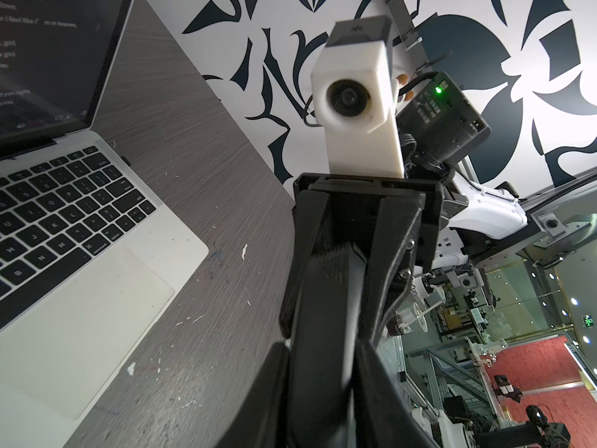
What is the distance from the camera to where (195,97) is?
56.7 centimetres

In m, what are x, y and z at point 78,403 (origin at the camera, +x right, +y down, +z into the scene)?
(-0.191, 0.146, 0.239)

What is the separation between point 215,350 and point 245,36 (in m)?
0.666

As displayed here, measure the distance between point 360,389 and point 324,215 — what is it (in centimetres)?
8.8

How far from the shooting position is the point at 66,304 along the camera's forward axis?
25.9 cm

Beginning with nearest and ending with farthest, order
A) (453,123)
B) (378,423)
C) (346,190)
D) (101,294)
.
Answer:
1. (378,423)
2. (346,190)
3. (453,123)
4. (101,294)

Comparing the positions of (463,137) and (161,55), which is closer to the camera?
(463,137)

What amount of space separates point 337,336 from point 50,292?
299mm

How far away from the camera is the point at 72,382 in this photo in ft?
0.793

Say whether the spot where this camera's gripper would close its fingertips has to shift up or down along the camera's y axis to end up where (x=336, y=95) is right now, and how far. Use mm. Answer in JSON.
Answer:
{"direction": "up", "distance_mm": 104}

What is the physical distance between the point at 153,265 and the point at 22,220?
12.2 cm

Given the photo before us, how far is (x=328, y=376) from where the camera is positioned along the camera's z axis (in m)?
0.072

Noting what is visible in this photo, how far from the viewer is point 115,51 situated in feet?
0.917

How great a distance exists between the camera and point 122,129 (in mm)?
389

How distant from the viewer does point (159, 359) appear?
30.5 cm

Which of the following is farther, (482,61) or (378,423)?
(482,61)

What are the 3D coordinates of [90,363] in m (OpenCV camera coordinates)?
(-0.194, 0.122, 0.255)

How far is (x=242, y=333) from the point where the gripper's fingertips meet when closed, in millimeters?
347

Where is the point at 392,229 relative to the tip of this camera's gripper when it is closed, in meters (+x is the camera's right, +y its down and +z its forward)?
(0.040, -0.045, 0.025)

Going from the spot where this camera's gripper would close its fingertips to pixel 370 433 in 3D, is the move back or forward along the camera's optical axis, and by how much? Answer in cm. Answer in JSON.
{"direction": "back", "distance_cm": 3.6}

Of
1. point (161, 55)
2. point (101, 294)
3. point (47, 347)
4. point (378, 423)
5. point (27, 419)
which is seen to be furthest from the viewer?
point (161, 55)

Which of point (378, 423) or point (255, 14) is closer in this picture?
point (378, 423)

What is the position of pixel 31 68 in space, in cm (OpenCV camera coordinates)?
(-22.3, -12.3, 22.4)

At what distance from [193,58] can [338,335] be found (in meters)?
0.807

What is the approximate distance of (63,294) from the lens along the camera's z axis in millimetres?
260

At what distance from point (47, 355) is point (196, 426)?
0.542ft

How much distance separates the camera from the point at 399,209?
0.127 m
